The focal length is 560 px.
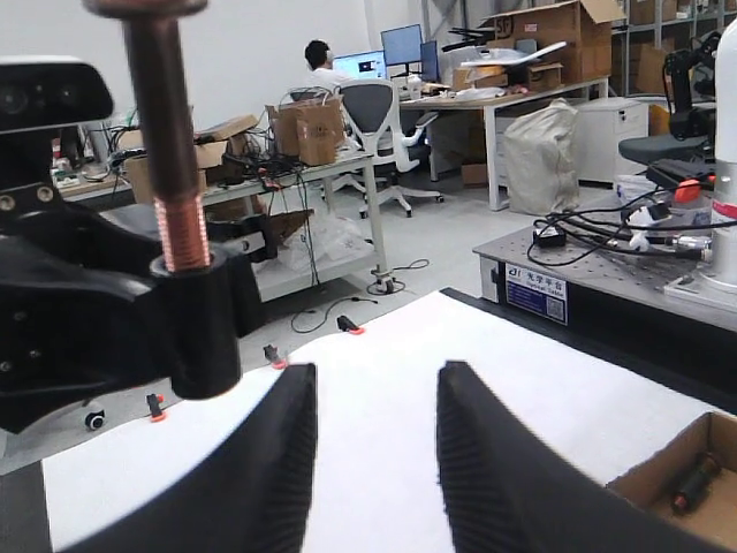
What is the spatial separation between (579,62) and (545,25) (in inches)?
12.77

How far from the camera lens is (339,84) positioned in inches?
145.40

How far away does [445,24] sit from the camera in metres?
5.351

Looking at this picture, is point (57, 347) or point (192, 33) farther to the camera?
point (192, 33)

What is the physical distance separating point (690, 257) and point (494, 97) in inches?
115.40

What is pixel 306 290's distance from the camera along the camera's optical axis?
2.869 meters

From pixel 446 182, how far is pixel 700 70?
134.64 inches

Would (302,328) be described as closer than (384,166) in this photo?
Yes

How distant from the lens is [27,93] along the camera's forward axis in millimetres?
199

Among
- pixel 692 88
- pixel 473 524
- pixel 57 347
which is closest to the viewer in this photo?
pixel 473 524

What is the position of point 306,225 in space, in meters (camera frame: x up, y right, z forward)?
(0.121, -0.339, 2.799)

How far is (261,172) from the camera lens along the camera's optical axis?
2434mm

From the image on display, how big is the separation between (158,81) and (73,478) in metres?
0.635

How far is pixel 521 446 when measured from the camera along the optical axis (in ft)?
0.276

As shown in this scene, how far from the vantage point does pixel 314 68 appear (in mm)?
4093

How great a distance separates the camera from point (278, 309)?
2.708 meters

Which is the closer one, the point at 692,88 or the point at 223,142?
the point at 692,88

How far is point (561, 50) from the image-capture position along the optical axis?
3523 millimetres

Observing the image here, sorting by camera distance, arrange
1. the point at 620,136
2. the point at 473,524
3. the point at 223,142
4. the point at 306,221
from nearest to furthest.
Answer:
the point at 473,524, the point at 223,142, the point at 306,221, the point at 620,136

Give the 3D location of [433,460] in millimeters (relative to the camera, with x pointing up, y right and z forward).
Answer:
(-39, 11, 103)

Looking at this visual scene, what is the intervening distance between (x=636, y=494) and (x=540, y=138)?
9.979 feet

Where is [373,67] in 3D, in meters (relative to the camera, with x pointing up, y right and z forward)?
(1.575, -0.008, 4.862)

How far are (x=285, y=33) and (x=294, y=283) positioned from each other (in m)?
2.587
